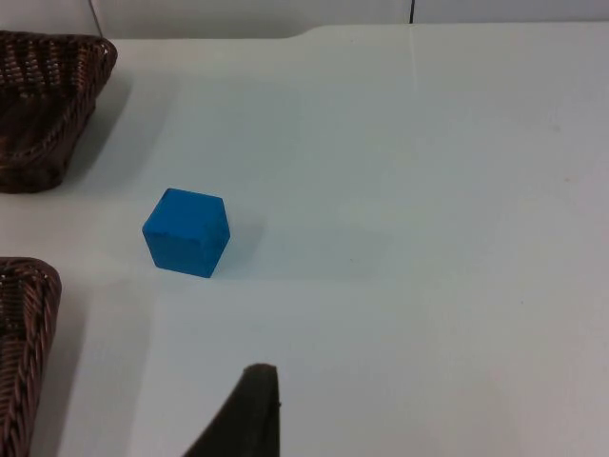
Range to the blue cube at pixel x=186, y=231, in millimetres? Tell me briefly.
That's 449 millimeters.
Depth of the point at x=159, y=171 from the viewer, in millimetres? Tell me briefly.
It's 565 millimeters away.
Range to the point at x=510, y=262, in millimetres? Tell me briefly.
I'd estimate 477 millimeters.
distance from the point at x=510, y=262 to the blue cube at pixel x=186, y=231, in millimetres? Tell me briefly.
Best guess: 263 millimeters.
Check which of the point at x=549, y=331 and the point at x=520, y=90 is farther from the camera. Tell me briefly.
Looks like the point at x=520, y=90.
